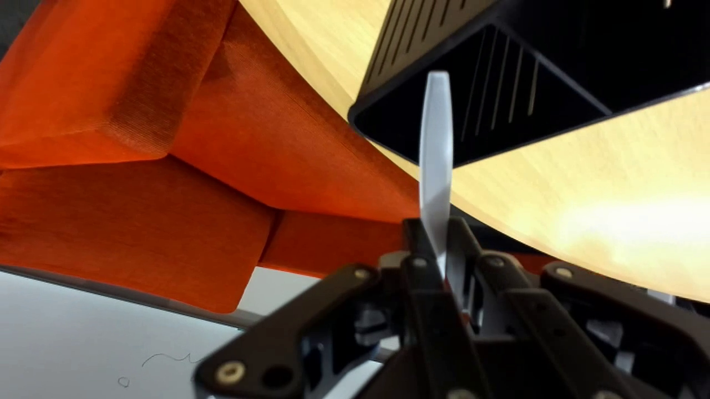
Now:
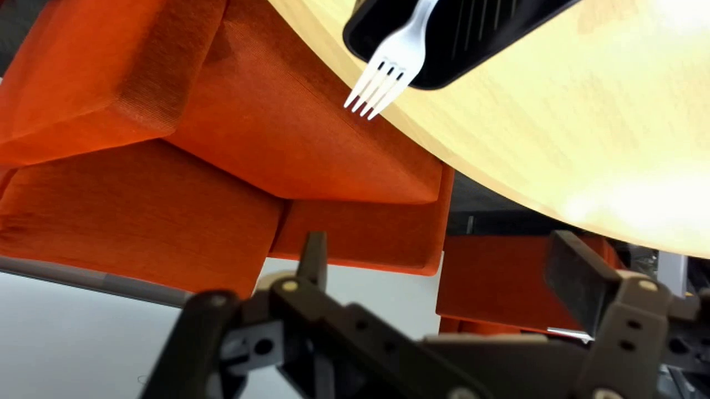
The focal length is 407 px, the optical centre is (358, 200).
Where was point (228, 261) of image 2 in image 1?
[216, 270]
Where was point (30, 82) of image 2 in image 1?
[20, 86]
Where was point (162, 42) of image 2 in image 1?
[158, 64]
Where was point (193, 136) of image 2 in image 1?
[186, 145]
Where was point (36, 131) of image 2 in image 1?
[23, 141]
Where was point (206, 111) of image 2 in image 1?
[200, 123]
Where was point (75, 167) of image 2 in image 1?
[62, 172]
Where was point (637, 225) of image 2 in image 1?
[630, 266]
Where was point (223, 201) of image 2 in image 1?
[214, 210]
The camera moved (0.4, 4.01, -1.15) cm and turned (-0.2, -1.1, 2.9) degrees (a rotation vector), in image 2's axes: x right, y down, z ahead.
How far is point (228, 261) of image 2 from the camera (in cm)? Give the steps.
Match in image 1: (216, 270)
Lens distortion: small
Corrected for the turn = (216, 270) rotated by (0.2, 1.1, -2.9) degrees = (228, 275)
Parallax in y = 275 - 261 = 14 px
Pixels from centre = 275 - 200 = 75 px
Depth = (focal length * move down - pixels from centre * move ahead) / parallax = (407 * 4.01 - 75 * (-1.15)) / 14 = (1632.07 - (-86.25)) / 14 = 1718.32 / 14 = 122.7 cm
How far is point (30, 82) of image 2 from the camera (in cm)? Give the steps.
Match in image 1: (20, 86)
Lens distortion: small
Corrected for the turn = (20, 86) rotated by (0.2, 1.1, -2.9) degrees = (27, 103)
Parallax in y = 103 - 82 = 21 px
Pixels from centre = 103 - 200 = -97 px
Depth = (focal length * move down - pixels from centre * move ahead) / parallax = (407 * 4.01 - (-97) * (-1.15)) / 21 = (1632.07 - 111.55) / 21 = 1520.52 / 21 = 72.4 cm
